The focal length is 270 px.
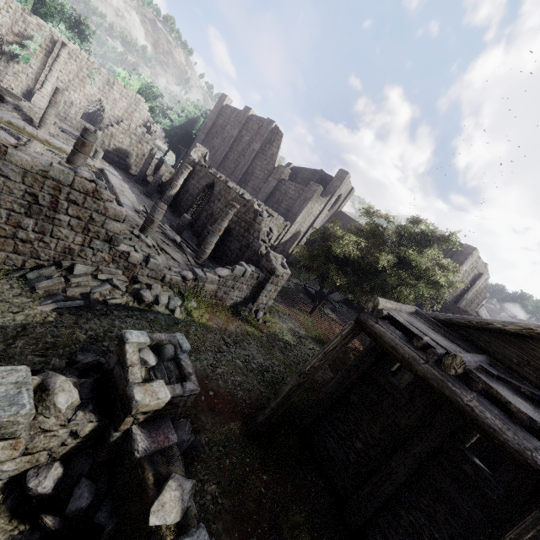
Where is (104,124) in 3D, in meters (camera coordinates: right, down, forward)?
(-18.76, -16.47, 30.55)

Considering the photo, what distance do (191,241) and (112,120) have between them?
75.5 ft

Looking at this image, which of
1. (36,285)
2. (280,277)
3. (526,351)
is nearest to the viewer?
(526,351)

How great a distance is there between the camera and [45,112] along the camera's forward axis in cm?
1859

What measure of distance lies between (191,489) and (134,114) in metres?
37.9

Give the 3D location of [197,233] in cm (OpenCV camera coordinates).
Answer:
(-543, -276, 2033)

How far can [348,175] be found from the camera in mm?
33844

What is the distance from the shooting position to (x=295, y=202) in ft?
103

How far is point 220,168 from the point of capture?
36656 mm

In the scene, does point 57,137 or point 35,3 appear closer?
point 57,137

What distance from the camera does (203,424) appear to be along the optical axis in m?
7.31

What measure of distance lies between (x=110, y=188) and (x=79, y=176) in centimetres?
1070

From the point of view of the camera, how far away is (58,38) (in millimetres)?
25250

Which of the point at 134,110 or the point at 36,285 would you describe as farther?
the point at 134,110

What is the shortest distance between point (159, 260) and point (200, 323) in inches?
122

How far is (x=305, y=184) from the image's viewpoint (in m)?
41.3

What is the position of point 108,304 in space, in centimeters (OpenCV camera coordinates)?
(-538, 114, 899)

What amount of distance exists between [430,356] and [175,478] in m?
5.38

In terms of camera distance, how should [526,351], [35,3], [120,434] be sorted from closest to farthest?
[120,434]
[526,351]
[35,3]

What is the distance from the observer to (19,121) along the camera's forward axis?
55.1 ft

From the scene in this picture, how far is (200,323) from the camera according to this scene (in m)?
11.4

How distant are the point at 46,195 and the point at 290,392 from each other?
884 centimetres

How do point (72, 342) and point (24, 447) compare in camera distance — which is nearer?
point (24, 447)
